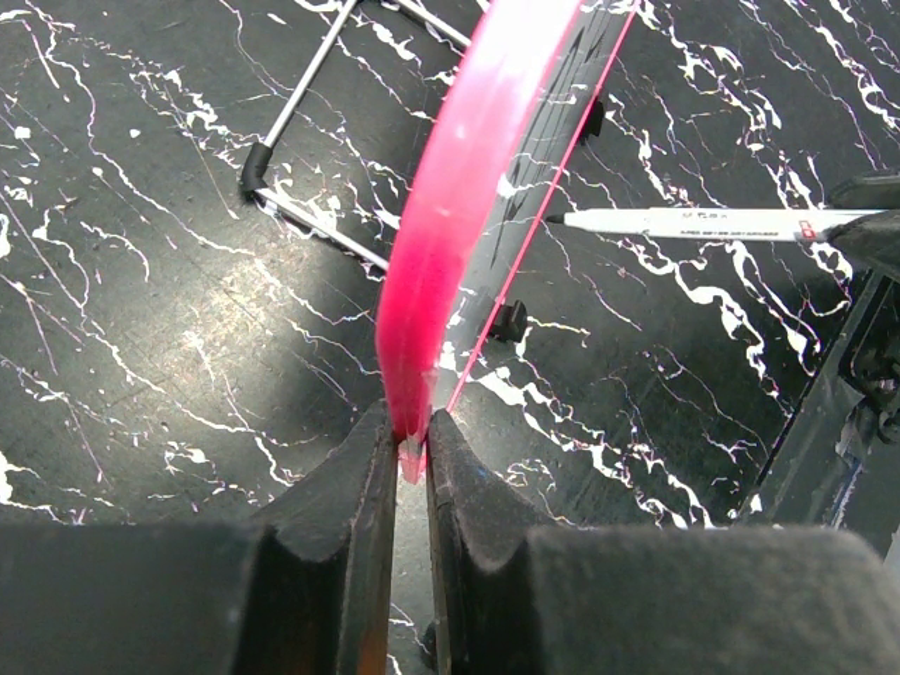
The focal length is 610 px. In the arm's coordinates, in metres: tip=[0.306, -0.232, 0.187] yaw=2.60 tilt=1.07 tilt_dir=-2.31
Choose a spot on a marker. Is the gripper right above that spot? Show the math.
Marker: at (692, 224)
Where the gripper would land: (299, 429)
Offset right in the image ≈ 0.106 m
Offset up in the image ≈ 0.068 m
Image right, in the arm's axes = (cos(yaw), sin(yaw)) = (cos(2.60), sin(2.60)) = (-0.857, 0.516)
Image up, in the arm's axes = (-sin(yaw), cos(yaw)) = (-0.516, -0.857)
Move = offset right × image right + offset up × image up = 0.106 × (-0.857, 0.516) + 0.068 × (-0.516, -0.857) = (-0.126, -0.004) m
Target = tip + move = (0.306, -0.232) + (-0.126, -0.004) = (0.180, -0.236) m
Distance to move = √((-0.126)² + (-0.004)²) = 0.126 m
Lined up (within 0.02 m)? 0.126 ≥ 0.02, so no
